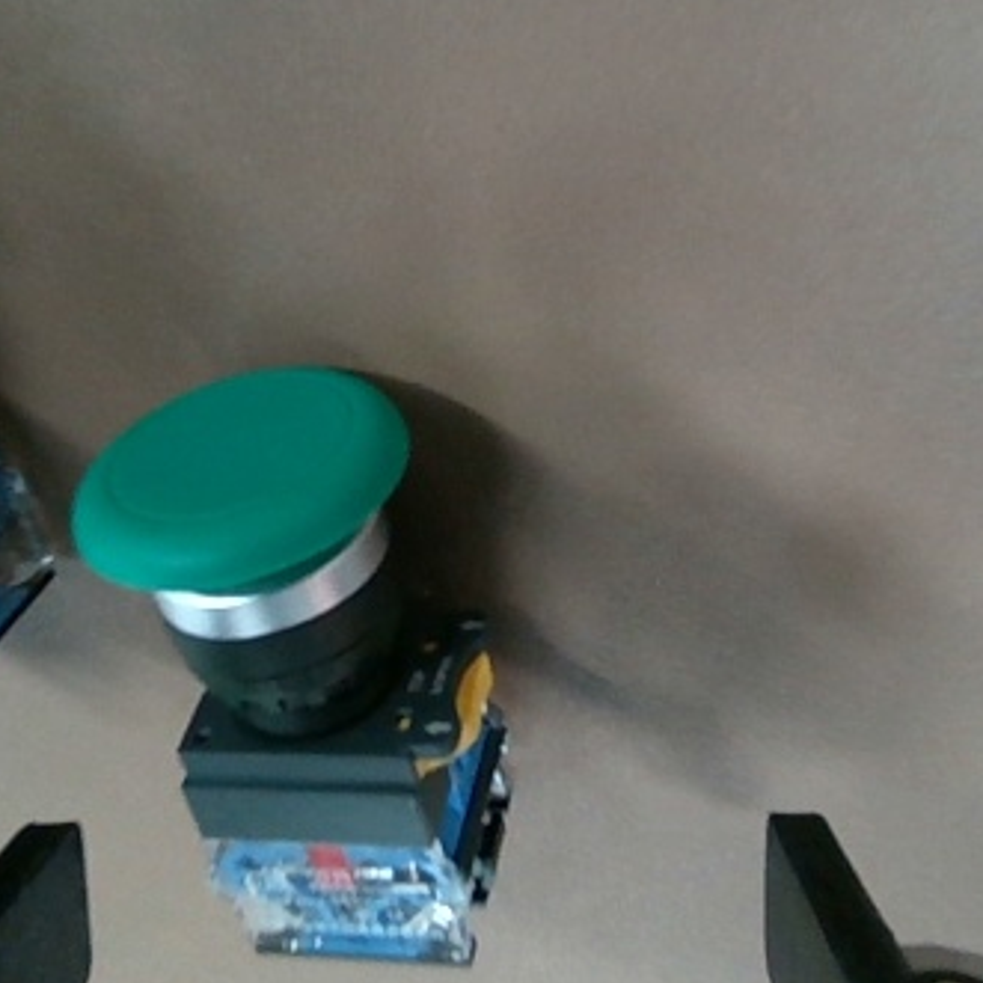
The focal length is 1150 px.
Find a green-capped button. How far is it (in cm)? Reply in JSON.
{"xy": [262, 470], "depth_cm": 13.0}
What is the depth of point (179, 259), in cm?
14.0
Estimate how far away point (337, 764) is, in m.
0.139
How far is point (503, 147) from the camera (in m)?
0.125
